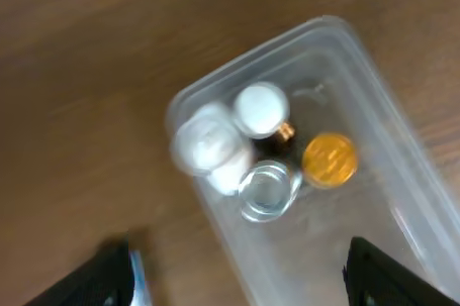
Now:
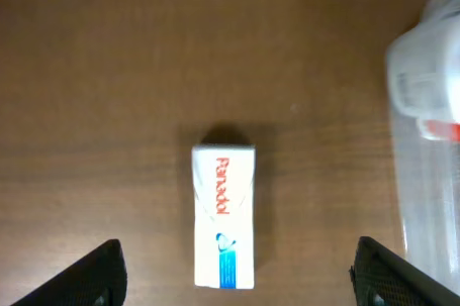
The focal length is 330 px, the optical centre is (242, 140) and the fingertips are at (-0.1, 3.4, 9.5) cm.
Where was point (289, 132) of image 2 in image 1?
[162, 229]
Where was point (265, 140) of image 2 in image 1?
[146, 241]
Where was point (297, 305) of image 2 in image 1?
out of view
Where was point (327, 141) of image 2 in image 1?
[193, 229]
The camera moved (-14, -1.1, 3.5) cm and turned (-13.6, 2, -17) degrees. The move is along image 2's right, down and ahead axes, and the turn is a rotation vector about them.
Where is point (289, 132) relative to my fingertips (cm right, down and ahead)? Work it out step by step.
Match in image 1: (162, 229)
Lens distortion: small
Without the rotation = (162, 229) rotated by (13.6, -2, 17) degrees = (141, 122)
Disparity in x = 141 - 289 = -148 px
Pixels from centre = 141 - 242 = -101 px
Depth = (focal length · move right - pixels from centre · move ahead) / disparity = (330 · (-14) - (-101) · 3.5) / (-148) = (-4620 - (-353.5)) / (-148) = -4266.5 / (-148) = 28.8 cm
Right of the camera = (x - centre x) · depth / focal length = (289 - 242) · 28.8 / 330 = 4.1 cm
Down from the camera = (y - centre y) · depth / focal length = (132 - 140) · 28.8 / 330 = -0.7 cm
Offset = (right, down, depth) - fingertips = (4.1, -0.7, 28.8) - (-0.1, 3.4, 9.5) = (4.2, -4.1, 19.3) cm
Would the fingertips close on that exact spot? no
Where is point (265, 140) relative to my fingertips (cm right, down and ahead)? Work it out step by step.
Match in image 1: (146, 241)
Lens distortion: small
Without the rotation = (146, 241) rotated by (13.6, -2, 17) degrees = (123, 129)
Disparity in x = 123 - 265 = -142 px
Pixels from centre = 123 - 242 = -119 px
Depth = (focal length · move right - pixels from centre · move ahead) / disparity = (330 · (-14) - (-119) · 3.5) / (-142) = (-4620 - (-416.5)) / (-142) = -4203.5 / (-142) = 29.6 cm
Right of the camera = (x - centre x) · depth / focal length = (265 - 242) · 29.6 / 330 = 2.1 cm
Down from the camera = (y - centre y) · depth / focal length = (140 - 140) · 29.6 / 330 = 0.0 cm
Offset = (right, down, depth) - fingertips = (2.1, 0.0, 29.6) - (-0.1, 3.4, 9.5) = (2.2, -3.4, 20.1) cm
Would the fingertips close on that exact spot? no
